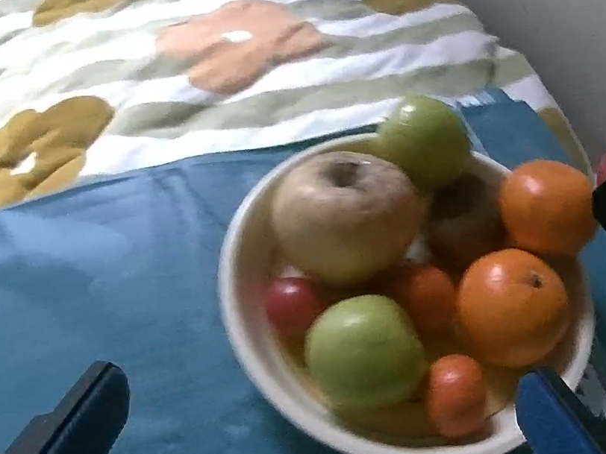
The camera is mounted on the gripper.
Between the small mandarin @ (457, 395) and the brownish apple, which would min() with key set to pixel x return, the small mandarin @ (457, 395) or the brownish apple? The brownish apple
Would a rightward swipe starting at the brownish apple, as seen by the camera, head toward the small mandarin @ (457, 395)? Yes
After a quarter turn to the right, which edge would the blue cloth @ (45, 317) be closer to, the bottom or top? Top
